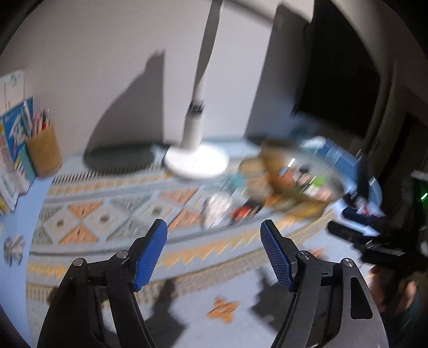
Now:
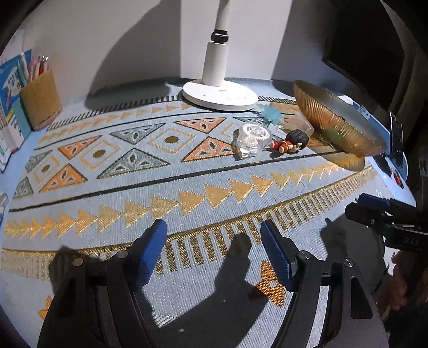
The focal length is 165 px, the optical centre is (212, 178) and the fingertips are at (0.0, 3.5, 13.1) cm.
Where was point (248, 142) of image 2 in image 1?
[213, 212]
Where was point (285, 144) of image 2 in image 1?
[243, 210]
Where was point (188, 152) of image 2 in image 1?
[169, 222]
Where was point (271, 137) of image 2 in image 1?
[232, 206]
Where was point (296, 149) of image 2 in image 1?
[253, 213]
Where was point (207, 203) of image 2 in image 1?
[181, 261]
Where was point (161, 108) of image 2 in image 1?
[148, 178]
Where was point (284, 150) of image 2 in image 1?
[242, 216]
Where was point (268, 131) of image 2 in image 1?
[231, 199]
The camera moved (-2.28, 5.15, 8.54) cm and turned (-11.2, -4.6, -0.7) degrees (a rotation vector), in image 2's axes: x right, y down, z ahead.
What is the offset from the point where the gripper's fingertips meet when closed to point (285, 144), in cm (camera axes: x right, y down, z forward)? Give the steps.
Same point in image 1: (243, 210)
Lens distortion: too large to triangulate
Depth ≈ 20.2 cm
Right of the camera ≈ 9.8 cm
Down from the camera ≈ -4.6 cm
Offset = (right, down, depth) - fingertips = (9.8, -4.6, 20.2) - (0.0, 3.5, 13.1) = (9.8, -8.1, 7.1) cm
Between the fingers? no
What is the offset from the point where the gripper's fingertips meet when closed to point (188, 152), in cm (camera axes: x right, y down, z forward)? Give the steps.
Same point in image 1: (169, 222)
Lens distortion: too large to triangulate
Depth ≈ 19.2 cm
Right of the camera = (x - centre x) * depth / focal length = (188 - 212) * 19.2 / 165 = -2.8 cm
Down from the camera = (y - centre y) * depth / focal length = (152 - 178) * 19.2 / 165 = -3.0 cm
Offset = (right, down, depth) - fingertips = (-2.8, -3.0, 19.2) - (0.0, 3.5, 13.1) = (-2.8, -6.5, 6.1) cm
Between the fingers? no
